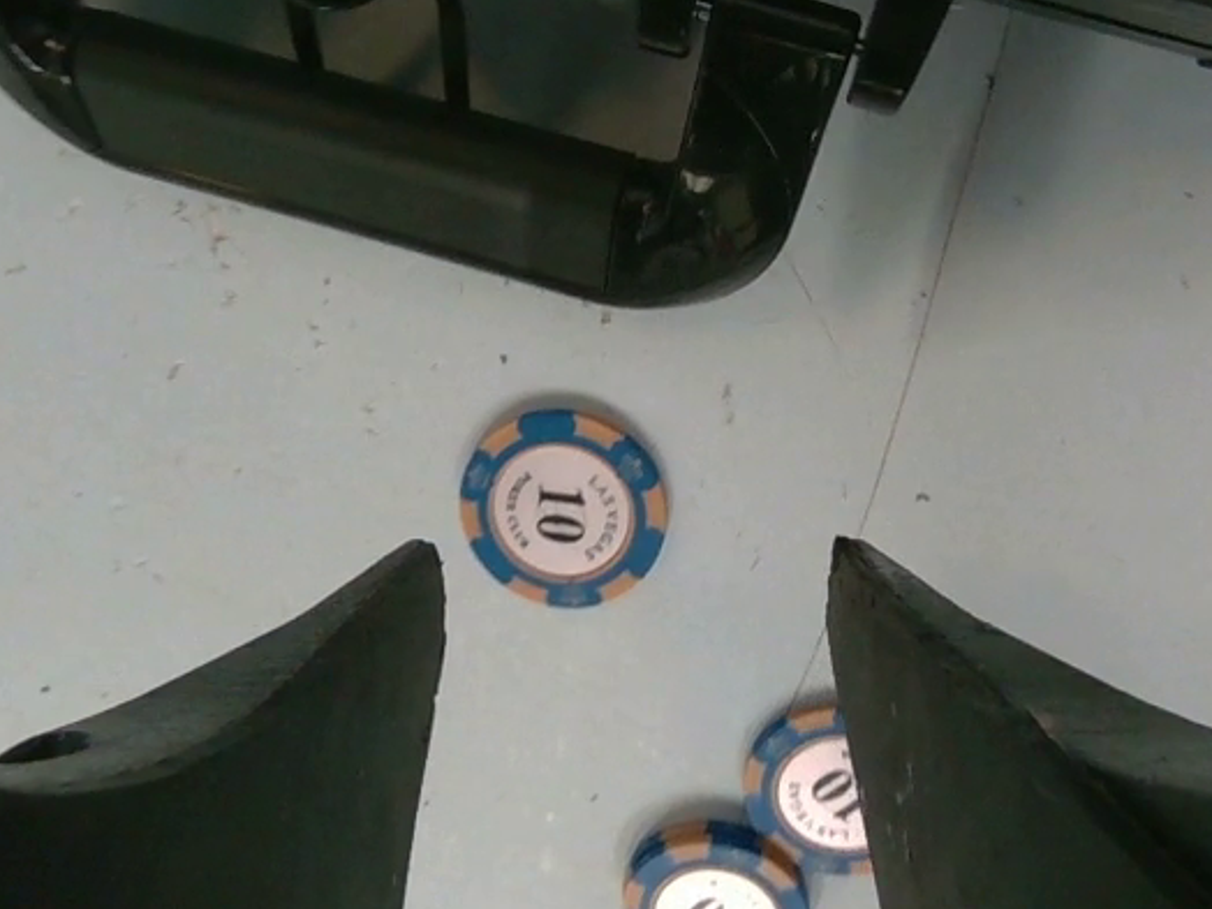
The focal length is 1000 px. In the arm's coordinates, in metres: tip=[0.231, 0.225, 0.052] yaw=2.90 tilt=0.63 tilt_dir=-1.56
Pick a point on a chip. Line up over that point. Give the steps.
Chip: at (565, 500)
Where the gripper would land: (672, 482)
Offset right in the picture ≈ -0.020 m
Offset up in the picture ≈ -0.005 m
Picture right, in the arm's axes = (cos(yaw), sin(yaw)) = (cos(2.90), sin(2.90)) = (-0.971, 0.239)
Picture up, in the arm's axes = (-sin(yaw), cos(yaw)) = (-0.239, -0.971)
Move = offset right × picture right + offset up × picture up = -0.020 × (-0.971, 0.239) + (-0.005) × (-0.239, -0.971) = (0.021, 0.000) m
New position = tip + move = (0.231, 0.225) + (0.021, 0.000) = (0.252, 0.225) m
Length of the move = √(0.021² + 0.000²) = 0.021 m
Lined up already (within 0.02 m)? 0.021 ≥ 0.02, so no
